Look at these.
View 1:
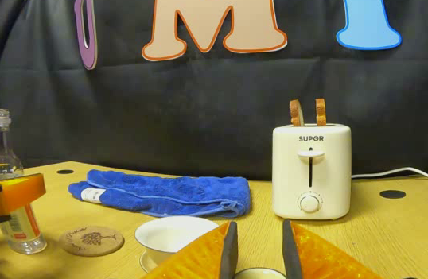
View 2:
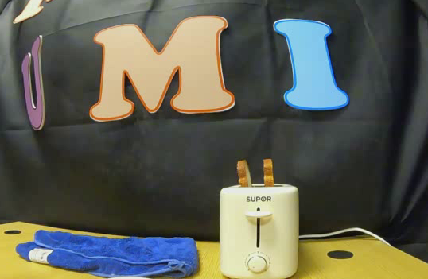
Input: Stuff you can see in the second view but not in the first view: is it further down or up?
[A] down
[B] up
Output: [B]
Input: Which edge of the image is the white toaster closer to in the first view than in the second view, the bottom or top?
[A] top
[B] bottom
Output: [A]
